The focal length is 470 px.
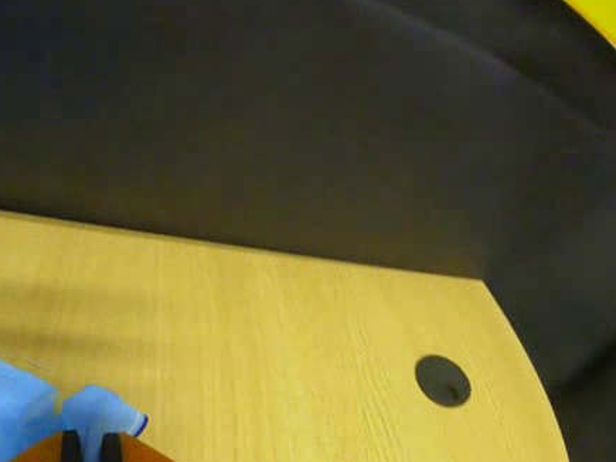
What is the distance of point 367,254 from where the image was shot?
1.273 ft

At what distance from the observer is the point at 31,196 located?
27.0 cm

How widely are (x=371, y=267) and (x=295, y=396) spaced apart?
0.557 ft

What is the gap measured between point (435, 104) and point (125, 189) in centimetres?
21.7

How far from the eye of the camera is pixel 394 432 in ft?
0.812

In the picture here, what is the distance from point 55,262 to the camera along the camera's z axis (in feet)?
0.837

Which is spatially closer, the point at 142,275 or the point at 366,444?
the point at 366,444

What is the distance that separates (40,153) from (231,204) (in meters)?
0.135

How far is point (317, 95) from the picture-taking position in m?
0.257

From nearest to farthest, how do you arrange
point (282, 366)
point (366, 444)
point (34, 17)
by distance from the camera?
1. point (34, 17)
2. point (366, 444)
3. point (282, 366)

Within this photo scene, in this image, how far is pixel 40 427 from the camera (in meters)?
0.171

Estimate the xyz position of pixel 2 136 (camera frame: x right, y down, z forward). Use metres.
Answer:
(-0.179, -0.068, 0.223)

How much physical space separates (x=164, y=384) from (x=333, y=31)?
22.7cm

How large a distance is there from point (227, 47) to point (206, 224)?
152 mm

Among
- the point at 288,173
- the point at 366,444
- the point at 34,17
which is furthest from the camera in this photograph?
the point at 288,173

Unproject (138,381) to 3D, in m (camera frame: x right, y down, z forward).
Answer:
(-0.081, 0.089, 0.210)

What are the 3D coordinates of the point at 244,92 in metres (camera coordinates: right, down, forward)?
(-0.031, -0.087, 0.244)

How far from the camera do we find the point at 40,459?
0.096m

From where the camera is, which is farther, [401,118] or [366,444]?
[401,118]

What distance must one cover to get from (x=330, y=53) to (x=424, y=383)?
236mm

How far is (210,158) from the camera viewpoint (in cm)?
27.6

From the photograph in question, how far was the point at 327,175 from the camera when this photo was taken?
0.308 metres

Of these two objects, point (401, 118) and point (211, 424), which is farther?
point (401, 118)
